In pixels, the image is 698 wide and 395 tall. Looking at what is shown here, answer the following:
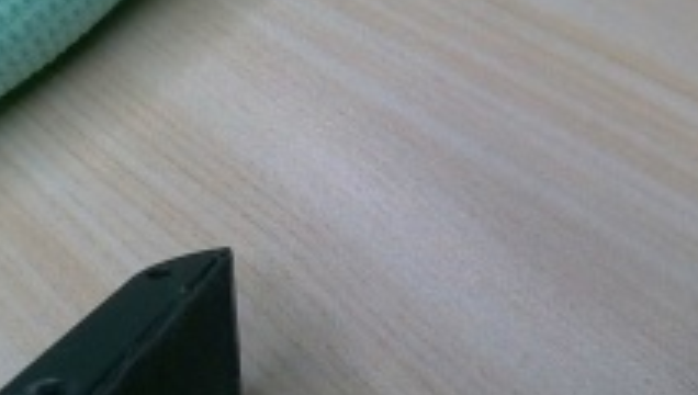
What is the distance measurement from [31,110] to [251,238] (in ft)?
0.169

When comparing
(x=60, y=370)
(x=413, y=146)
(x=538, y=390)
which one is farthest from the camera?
(x=413, y=146)

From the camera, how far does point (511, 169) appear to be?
120mm

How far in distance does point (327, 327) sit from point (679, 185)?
6.2 cm

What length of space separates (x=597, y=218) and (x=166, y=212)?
7.1cm

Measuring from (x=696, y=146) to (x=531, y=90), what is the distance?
31mm

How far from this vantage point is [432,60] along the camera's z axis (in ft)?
0.442

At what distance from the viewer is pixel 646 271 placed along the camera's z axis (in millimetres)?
107

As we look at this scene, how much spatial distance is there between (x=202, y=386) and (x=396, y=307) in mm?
38

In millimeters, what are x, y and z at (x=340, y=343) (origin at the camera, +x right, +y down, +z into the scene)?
(-1, 22, 107)

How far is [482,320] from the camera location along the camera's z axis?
106 mm

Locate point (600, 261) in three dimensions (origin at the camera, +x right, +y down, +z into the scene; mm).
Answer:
(40, 10, 108)

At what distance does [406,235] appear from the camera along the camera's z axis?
4.55 inches

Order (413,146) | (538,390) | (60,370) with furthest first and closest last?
(413,146) → (538,390) → (60,370)

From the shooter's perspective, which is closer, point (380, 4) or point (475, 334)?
point (475, 334)

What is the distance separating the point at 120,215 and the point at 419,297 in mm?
52

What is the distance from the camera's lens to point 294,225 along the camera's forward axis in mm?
119

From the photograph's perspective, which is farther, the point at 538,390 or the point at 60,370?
the point at 538,390

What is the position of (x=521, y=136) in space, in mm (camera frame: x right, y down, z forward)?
(30, -11, 123)

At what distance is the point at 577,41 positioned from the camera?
0.437 feet

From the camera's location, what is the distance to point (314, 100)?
133 millimetres

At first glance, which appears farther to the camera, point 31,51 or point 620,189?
point 31,51

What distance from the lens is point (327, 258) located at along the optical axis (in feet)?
0.378
